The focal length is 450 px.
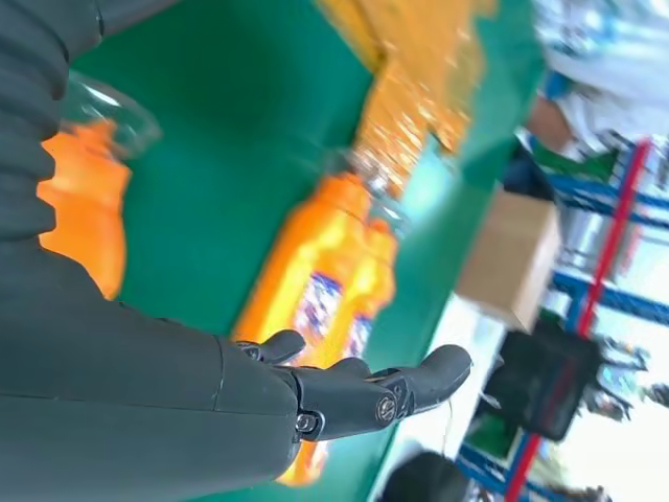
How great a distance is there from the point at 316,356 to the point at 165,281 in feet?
0.472

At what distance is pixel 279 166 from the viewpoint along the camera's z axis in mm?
394

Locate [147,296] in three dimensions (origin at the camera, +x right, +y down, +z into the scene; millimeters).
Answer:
(-133, 33, 328)

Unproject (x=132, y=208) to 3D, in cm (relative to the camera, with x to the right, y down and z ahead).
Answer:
(-13.2, -2.8, 30.2)

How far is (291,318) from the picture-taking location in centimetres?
37.0

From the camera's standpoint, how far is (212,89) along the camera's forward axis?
32.4cm

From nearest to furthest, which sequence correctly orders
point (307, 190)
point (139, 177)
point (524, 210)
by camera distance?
point (139, 177)
point (307, 190)
point (524, 210)

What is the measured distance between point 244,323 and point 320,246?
92 mm

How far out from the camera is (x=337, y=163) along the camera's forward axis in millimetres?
433

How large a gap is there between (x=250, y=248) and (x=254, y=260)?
0.014 metres

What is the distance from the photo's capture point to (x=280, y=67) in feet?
1.201

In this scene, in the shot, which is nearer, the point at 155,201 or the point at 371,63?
the point at 155,201

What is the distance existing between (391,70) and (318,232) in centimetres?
20.4

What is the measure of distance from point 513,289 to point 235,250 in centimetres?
57.3

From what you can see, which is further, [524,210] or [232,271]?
[524,210]

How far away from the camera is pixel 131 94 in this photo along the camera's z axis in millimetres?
282

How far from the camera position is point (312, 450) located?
17.23 inches

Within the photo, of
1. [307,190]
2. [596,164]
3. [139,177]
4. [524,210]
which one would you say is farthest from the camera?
[596,164]

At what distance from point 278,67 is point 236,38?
4.4 centimetres

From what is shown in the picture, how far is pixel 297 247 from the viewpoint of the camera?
37.9 cm

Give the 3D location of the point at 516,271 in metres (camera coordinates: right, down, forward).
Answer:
(0.328, 0.037, 0.789)

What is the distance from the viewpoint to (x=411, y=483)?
2.833 feet

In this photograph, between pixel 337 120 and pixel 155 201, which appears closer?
pixel 155 201
